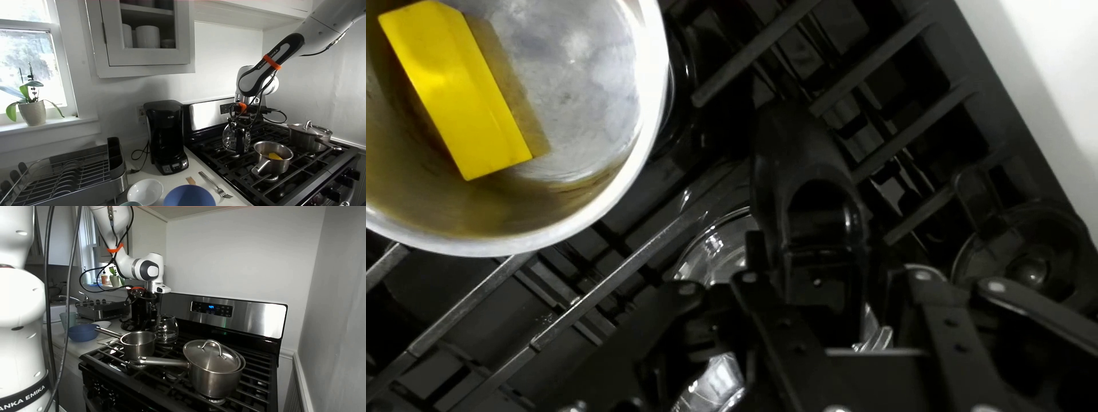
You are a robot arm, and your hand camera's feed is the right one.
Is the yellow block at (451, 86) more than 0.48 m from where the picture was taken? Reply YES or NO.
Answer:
NO.
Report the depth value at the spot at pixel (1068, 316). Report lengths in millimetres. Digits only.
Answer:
106
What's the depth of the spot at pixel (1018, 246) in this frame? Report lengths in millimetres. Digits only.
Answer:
283
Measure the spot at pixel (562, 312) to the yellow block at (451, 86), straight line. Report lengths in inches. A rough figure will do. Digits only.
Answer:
7
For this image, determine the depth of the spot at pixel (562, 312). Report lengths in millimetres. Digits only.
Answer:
313
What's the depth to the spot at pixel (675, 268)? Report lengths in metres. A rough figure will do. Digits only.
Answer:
0.31
